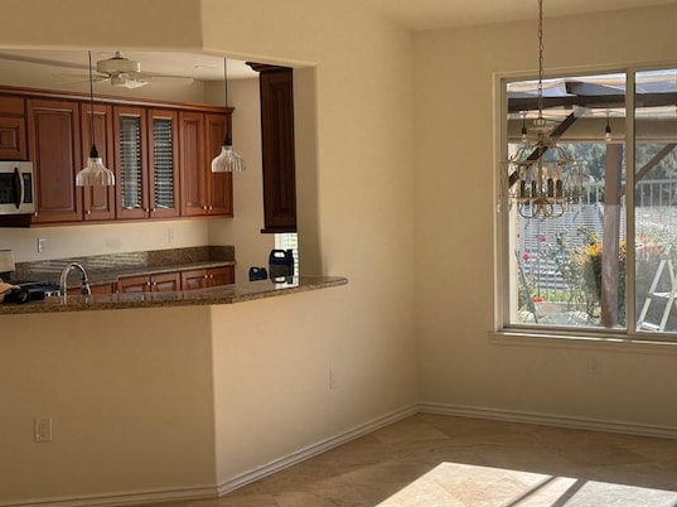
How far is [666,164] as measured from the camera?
5.70 meters

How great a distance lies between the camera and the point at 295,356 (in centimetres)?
526

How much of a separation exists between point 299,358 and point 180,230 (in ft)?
11.2

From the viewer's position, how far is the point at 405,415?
20.5ft

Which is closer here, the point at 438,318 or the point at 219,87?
the point at 438,318

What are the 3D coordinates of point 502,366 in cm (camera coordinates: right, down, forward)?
(107, 74, 616)

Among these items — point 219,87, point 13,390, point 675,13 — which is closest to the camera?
point 13,390

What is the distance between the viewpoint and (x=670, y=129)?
567 centimetres

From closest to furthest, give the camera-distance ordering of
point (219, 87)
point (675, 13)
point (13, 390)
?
1. point (13, 390)
2. point (675, 13)
3. point (219, 87)

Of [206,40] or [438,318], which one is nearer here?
[206,40]

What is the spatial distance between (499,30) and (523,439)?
2579 millimetres

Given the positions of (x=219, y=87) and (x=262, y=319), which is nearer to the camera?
(x=262, y=319)

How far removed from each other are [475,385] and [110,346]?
8.81 ft

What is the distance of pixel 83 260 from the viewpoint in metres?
7.55

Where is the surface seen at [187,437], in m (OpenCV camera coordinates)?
(-0.76, 0.92, 4.67)

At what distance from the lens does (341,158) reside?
5584 millimetres

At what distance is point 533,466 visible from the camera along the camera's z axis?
5141mm

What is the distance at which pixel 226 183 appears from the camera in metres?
8.39

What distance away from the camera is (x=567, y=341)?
5929 mm

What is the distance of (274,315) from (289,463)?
83cm

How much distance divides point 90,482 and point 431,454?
6.39 feet

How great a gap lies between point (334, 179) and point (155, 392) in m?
1.69

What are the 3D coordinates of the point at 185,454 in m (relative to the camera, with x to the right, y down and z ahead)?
(-0.76, 1.01, 4.67)
